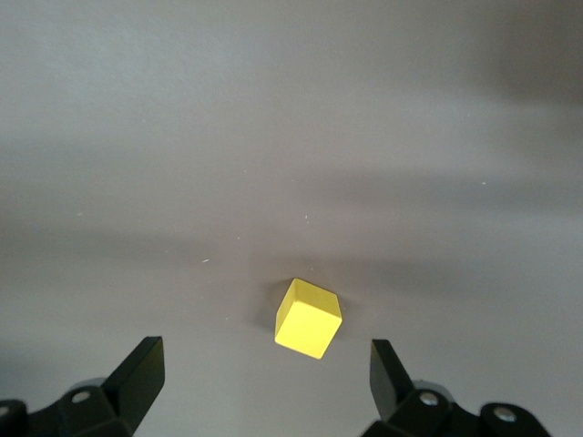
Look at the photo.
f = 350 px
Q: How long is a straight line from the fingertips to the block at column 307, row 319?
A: about 16.8cm
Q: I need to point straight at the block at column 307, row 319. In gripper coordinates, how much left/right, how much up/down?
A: right 2.5cm and down 5.1cm
